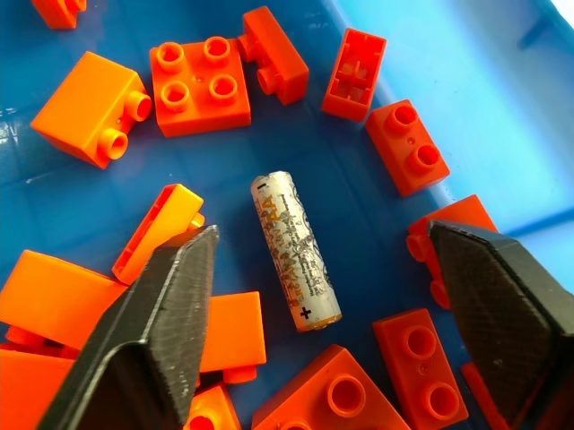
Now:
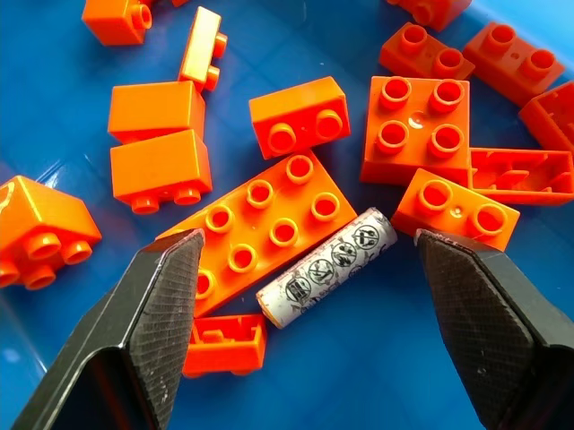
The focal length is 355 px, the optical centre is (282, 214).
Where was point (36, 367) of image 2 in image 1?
out of view
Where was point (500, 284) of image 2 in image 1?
on the gripper
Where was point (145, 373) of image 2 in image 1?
on the gripper
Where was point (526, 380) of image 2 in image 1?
on the gripper
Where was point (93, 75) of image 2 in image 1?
[22, 182]
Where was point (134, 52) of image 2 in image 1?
[88, 174]
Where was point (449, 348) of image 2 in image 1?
on the gripper
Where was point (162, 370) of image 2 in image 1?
on the gripper
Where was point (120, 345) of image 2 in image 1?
on the gripper
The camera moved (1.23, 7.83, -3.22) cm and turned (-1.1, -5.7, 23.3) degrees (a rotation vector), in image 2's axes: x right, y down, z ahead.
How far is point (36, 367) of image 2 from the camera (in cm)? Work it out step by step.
Same point in image 1: out of view, so can't triangulate
Depth by eye ~ 11.7 cm
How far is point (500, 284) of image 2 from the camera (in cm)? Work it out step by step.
Same point in image 1: it moves with the camera, so can't triangulate
Depth by eye ~ 6.7 cm
